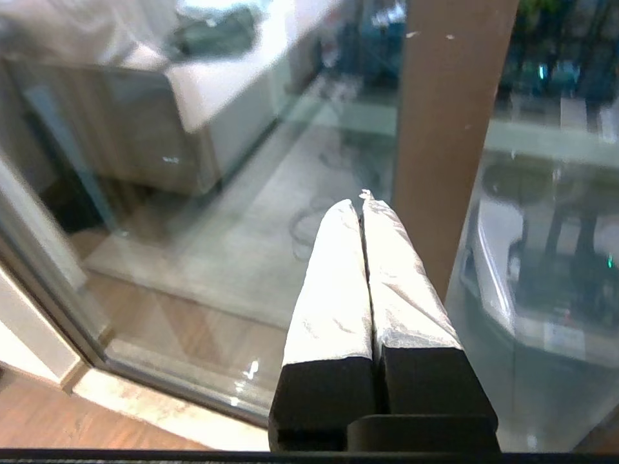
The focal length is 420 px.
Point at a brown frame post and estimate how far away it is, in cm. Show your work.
Pixel: (443, 129)
Edge pixels: (397, 134), (482, 150)
Size in the image = √((482 - 397)² + (150 - 134)²) = 86 px
Actual size ≈ 7.4 cm
Distance from the camera = focal length · actual size / size in the image = 420 · 7.4 / 86 = 36.1 cm
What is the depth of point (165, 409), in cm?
119.9
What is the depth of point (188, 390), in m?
1.20
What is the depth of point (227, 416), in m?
1.17
